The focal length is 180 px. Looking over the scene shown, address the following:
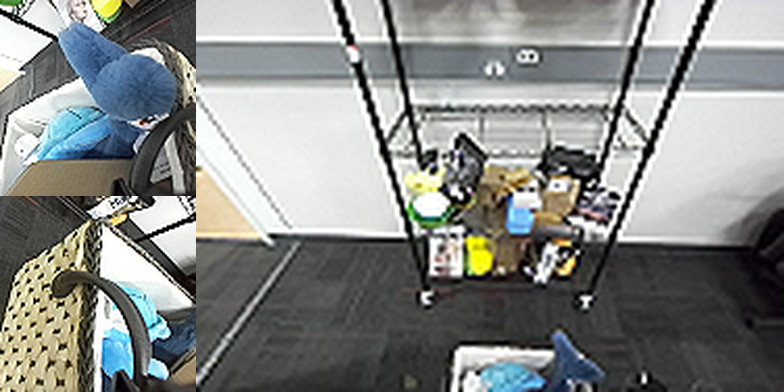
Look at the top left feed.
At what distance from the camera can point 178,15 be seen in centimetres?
86.3

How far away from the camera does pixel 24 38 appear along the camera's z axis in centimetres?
160.5

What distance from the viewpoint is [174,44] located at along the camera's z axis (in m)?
0.843

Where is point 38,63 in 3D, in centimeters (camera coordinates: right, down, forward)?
(-62.2, -36.1, 191.5)

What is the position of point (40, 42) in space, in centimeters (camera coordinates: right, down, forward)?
(-51.9, -50.1, 165.7)

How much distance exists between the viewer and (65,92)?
32.9 centimetres

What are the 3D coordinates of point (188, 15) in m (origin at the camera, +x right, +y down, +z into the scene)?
(0.414, -0.376, 0.826)

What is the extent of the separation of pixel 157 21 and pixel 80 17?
39.8cm

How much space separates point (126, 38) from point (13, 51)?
1.176 meters

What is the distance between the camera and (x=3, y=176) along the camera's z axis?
0.353 metres

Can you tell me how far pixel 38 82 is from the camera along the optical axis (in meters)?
1.809

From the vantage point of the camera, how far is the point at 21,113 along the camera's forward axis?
0.386m

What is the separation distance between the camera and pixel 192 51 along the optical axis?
78.0 cm

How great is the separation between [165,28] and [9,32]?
1.265 m

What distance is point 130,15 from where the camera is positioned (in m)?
0.814
